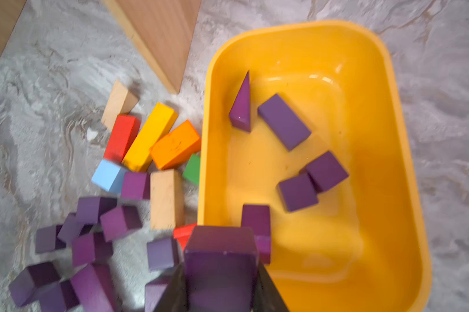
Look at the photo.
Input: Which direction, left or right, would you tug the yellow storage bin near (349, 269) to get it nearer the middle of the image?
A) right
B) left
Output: B
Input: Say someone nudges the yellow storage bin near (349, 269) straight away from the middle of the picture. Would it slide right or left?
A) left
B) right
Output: B
